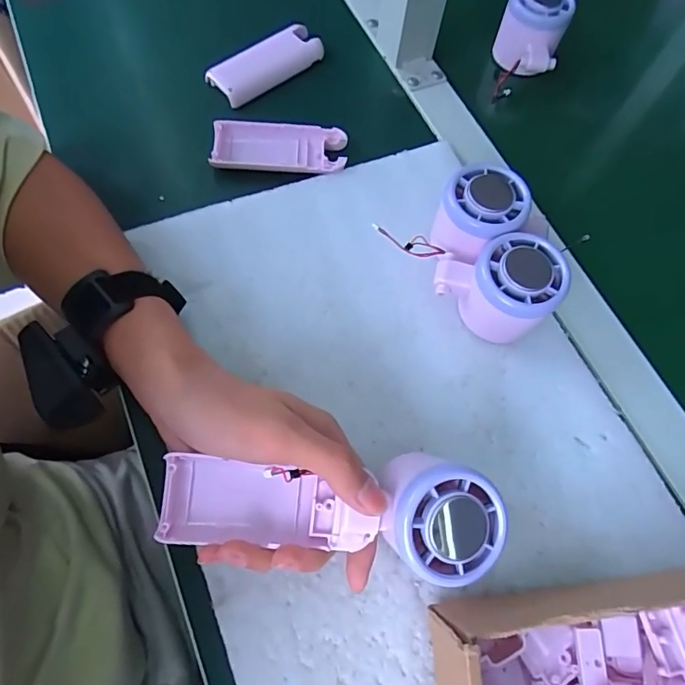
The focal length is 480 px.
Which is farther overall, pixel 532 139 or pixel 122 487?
pixel 532 139

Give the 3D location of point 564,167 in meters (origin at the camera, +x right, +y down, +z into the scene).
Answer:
(0.405, -0.320, 0.874)

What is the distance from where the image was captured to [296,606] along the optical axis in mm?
261

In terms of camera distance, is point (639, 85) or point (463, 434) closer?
point (463, 434)

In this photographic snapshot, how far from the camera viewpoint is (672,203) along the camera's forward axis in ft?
2.68

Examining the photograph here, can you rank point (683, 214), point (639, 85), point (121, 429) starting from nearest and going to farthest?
point (121, 429) < point (639, 85) < point (683, 214)

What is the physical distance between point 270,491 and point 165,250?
0.650ft

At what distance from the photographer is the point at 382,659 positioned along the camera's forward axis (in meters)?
0.25

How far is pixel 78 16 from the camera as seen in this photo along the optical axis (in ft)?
2.67

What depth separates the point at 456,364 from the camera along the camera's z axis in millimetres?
321

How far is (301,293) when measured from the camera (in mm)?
340

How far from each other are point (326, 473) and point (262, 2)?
0.61m

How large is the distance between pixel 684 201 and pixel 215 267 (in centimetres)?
82.7

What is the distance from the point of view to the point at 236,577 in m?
0.27

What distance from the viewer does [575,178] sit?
2.870ft

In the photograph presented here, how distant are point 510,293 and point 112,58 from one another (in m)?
0.93

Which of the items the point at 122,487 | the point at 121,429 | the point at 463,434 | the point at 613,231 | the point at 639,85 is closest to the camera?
the point at 463,434

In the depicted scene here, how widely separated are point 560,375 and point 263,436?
210 mm

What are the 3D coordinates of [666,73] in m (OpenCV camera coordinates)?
(0.448, -0.372, 0.662)

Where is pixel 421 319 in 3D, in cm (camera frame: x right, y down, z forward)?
(5.3, -1.6, 32.6)

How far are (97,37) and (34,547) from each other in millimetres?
882

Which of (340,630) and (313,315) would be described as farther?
(313,315)

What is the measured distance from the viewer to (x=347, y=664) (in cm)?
25.3
